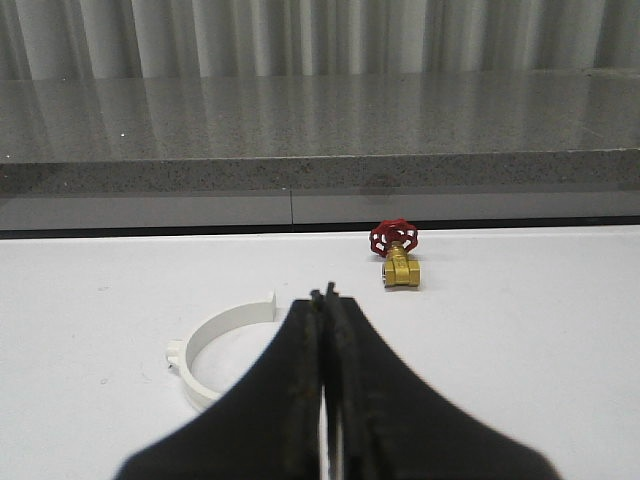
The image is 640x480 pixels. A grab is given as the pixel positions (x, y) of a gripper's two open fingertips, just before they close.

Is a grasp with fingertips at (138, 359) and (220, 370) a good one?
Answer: Yes

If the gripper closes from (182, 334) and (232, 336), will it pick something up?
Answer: Yes

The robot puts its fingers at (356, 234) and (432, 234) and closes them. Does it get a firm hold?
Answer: No

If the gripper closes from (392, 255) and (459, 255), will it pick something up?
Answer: No

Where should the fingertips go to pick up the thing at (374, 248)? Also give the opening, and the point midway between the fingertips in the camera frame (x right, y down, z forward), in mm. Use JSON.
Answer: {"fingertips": [[361, 247], [426, 249]], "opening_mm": 68, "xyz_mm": [78, 32, 521]}

